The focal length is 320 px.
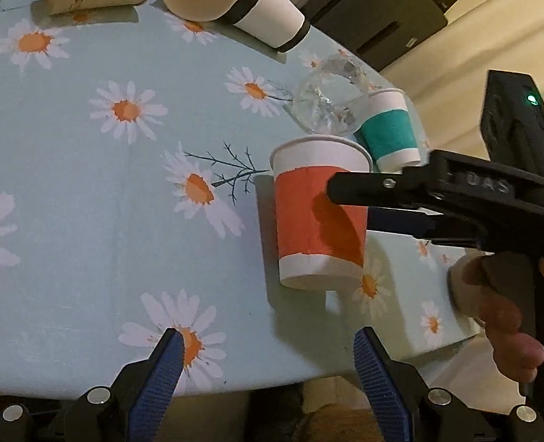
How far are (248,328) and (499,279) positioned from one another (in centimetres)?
15.5

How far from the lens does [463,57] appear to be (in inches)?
38.48

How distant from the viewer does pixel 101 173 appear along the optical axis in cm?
16.8

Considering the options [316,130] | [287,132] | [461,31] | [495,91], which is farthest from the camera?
[461,31]

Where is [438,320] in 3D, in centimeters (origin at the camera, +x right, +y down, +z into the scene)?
(21.1, 12.1, 34.9)

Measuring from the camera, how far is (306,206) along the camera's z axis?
0.638 ft

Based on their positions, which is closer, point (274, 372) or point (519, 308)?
point (519, 308)

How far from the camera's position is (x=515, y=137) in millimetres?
138

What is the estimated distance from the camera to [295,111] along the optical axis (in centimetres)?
31.4

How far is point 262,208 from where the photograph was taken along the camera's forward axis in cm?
23.6

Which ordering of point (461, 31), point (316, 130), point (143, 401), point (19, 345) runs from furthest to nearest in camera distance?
1. point (461, 31)
2. point (316, 130)
3. point (19, 345)
4. point (143, 401)

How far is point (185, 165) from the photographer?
20.8 centimetres

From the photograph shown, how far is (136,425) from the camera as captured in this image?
0.213 ft

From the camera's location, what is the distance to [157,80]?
221 mm

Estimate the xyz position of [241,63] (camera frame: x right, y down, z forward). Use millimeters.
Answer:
(-30, -159, 295)

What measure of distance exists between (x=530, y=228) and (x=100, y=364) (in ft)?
0.71

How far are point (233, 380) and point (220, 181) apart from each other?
0.13m

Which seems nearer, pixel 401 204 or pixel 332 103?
pixel 401 204

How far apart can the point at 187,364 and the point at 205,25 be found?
12.41 inches

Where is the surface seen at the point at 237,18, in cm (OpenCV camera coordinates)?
(-3.5, -21.5, 28.7)

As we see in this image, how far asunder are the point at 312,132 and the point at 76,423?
0.31 metres

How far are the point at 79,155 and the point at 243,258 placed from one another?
124 mm

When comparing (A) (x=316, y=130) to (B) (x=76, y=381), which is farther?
(A) (x=316, y=130)
